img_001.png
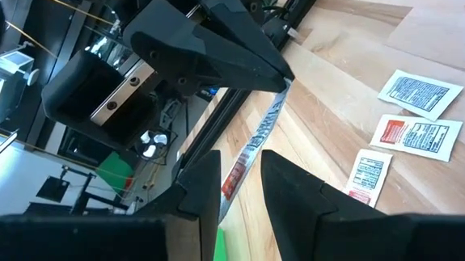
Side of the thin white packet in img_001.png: right.
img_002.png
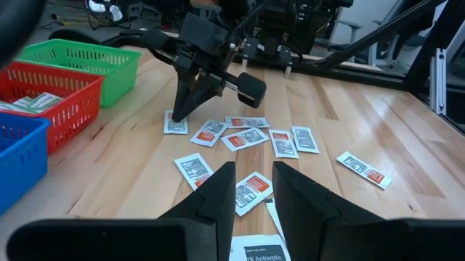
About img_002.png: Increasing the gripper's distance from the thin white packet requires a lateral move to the left.
